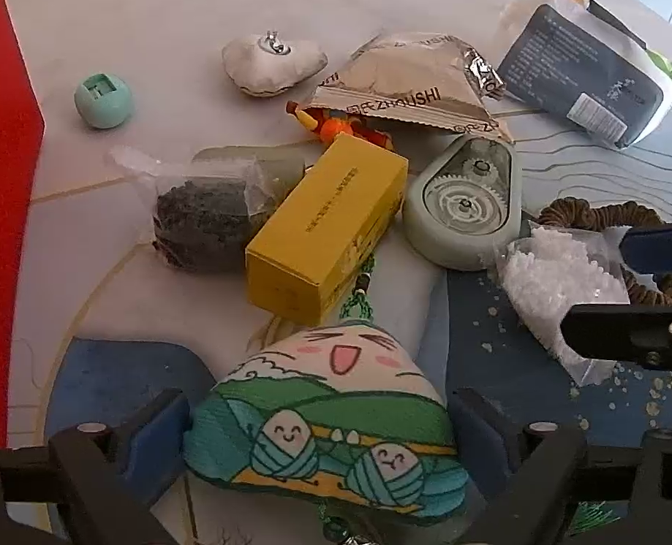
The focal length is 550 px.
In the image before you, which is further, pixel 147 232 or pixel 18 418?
pixel 147 232

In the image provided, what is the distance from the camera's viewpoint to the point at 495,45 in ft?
1.059

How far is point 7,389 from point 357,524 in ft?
0.445

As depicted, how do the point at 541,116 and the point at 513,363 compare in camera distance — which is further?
the point at 541,116

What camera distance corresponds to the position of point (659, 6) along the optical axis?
1788mm

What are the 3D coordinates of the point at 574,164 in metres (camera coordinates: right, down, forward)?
(0.130, -0.059, 0.275)

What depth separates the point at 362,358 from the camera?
148 millimetres

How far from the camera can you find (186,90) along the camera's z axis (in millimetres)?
294

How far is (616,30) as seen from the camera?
10.35 inches

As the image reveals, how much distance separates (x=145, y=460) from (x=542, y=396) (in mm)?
144

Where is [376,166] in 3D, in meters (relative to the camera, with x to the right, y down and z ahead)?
(0.016, -0.041, 0.209)

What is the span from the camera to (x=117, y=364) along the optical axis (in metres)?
0.188

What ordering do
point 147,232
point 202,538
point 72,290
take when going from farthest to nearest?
point 147,232 > point 72,290 > point 202,538

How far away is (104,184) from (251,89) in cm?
9.1

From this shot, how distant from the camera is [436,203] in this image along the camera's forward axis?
0.748ft

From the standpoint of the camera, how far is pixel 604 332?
0.498 ft

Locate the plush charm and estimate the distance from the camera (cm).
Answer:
(324, 424), 13.5 cm

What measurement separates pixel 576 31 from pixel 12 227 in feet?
1.018
